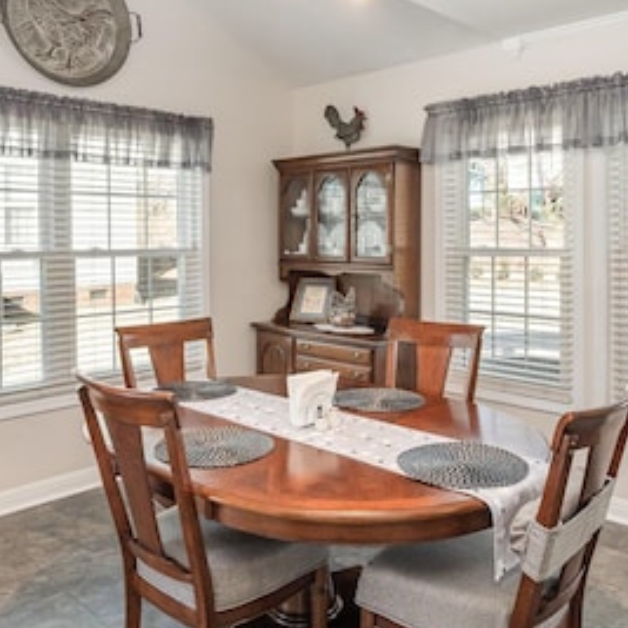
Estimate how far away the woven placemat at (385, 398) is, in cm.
262.9
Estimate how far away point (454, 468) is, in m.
1.922
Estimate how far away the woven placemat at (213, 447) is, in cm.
208.2
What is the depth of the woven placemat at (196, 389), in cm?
278.7
